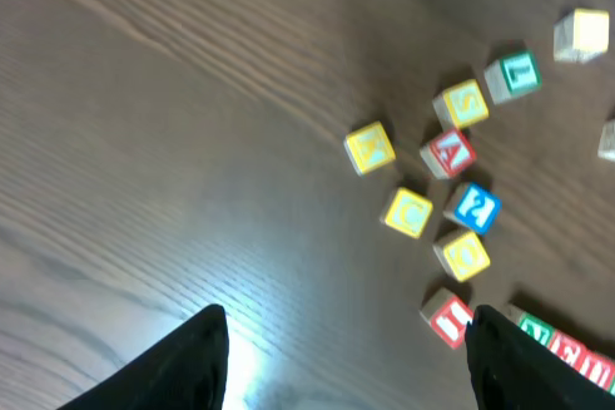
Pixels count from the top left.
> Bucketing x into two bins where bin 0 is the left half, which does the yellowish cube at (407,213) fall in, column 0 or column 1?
column 1
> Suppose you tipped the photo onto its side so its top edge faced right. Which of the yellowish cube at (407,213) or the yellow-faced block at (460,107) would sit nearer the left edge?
the yellowish cube
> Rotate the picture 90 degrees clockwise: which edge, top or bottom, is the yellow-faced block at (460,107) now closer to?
bottom
